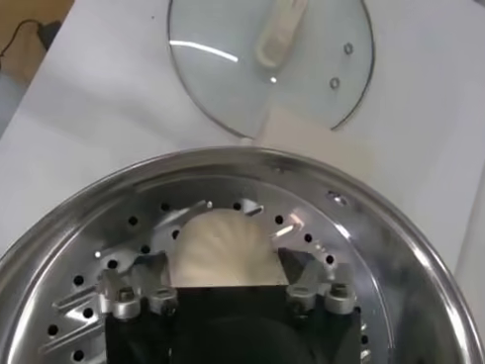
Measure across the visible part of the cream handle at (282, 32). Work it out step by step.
Physical size ~ 3.8 cm
Opposite edges: (265, 24), (293, 37)
Size in pixels = sqrt((293 - 265)**2 + (37 - 24)**2) = 31 px
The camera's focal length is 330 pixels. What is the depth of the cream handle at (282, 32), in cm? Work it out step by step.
Depth = focal length * physical size / size in pixels = 330 * 3.8 / 31 = 40.5 cm
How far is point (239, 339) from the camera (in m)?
0.124
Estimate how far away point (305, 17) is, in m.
0.429
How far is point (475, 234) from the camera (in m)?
0.445
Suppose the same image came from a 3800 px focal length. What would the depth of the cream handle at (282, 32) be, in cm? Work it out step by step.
Depth = focal length * physical size / size in pixels = 3800 * 3.8 / 31 = 465.8 cm
